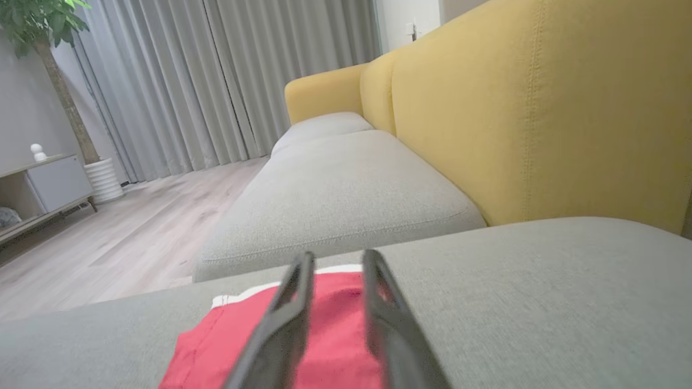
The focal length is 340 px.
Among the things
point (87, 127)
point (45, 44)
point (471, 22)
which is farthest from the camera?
point (87, 127)

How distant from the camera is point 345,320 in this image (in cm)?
23.6

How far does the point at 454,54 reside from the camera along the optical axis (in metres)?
0.75

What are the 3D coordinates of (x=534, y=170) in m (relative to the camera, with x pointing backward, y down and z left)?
(-0.542, -0.037, -0.293)

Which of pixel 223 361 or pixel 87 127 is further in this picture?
pixel 87 127

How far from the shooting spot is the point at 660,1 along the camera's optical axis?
46.4 centimetres

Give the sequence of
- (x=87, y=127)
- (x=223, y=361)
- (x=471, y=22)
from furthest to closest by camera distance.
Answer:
1. (x=87, y=127)
2. (x=471, y=22)
3. (x=223, y=361)

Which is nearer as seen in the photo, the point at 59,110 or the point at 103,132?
the point at 59,110

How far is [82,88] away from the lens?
3261 millimetres

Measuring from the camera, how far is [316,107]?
275.0cm

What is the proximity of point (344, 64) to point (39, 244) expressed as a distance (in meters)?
2.90

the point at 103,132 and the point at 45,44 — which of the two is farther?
the point at 103,132

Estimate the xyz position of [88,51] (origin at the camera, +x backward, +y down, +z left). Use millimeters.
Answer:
(-3262, -1372, 2466)

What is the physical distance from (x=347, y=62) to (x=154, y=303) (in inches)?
133.26

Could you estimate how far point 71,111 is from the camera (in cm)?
279.2

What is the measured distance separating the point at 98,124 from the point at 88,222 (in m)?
1.49

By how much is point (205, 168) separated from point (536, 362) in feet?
12.38

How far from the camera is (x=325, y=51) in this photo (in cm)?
341.9

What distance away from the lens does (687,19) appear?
46.8 cm

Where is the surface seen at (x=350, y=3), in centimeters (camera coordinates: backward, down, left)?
(-332.0, -174.8, -3.8)

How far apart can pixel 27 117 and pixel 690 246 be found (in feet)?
11.99

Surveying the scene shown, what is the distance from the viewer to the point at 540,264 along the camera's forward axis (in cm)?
33.3

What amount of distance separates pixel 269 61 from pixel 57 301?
2.77 m
